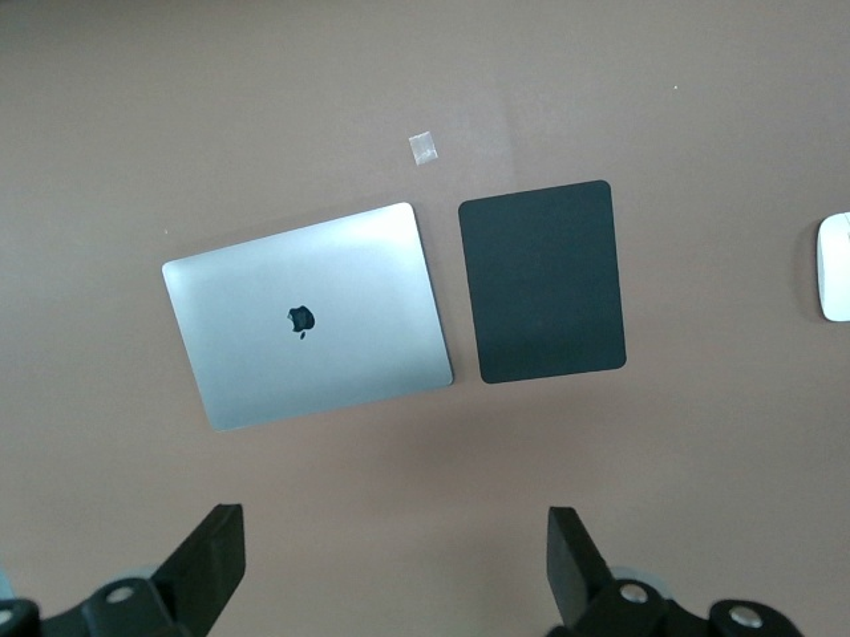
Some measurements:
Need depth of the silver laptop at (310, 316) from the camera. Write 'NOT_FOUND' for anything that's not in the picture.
About 0.582 metres from the camera.
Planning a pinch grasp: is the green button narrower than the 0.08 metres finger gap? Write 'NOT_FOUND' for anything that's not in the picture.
NOT_FOUND
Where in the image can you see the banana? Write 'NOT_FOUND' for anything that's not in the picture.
NOT_FOUND
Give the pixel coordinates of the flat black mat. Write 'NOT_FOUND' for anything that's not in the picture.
(542, 282)
